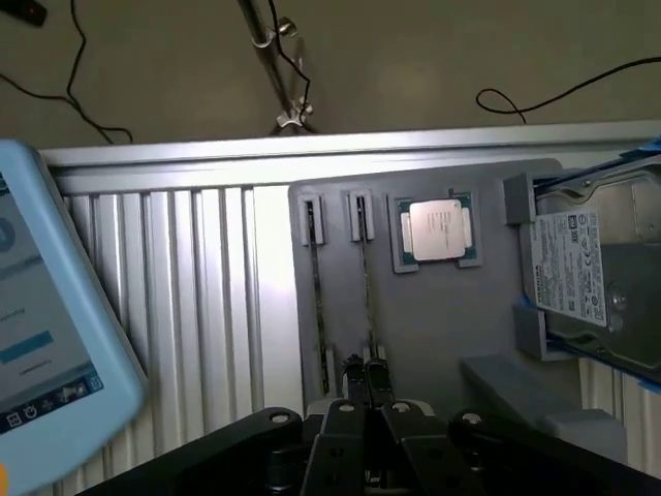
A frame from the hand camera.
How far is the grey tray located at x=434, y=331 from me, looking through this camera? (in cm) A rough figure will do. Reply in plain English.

From where the picture was taken, the grey tray located at x=434, y=331 is about 30 cm away.

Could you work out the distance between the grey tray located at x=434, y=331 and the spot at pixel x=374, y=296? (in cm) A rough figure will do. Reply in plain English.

The direct distance between the grey tray located at x=434, y=331 and the spot at pixel x=374, y=296 works out to 5 cm.

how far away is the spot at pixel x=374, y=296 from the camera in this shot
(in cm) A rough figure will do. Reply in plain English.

Seen from the camera, the spot at pixel x=374, y=296 lies at a depth of 30 cm.

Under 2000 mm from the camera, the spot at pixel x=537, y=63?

Yes.

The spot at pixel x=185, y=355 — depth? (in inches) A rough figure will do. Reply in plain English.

In camera coordinates, the spot at pixel x=185, y=355 has a depth of 12 in.

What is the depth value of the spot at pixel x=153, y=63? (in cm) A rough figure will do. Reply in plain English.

The spot at pixel x=153, y=63 is at a depth of 114 cm.

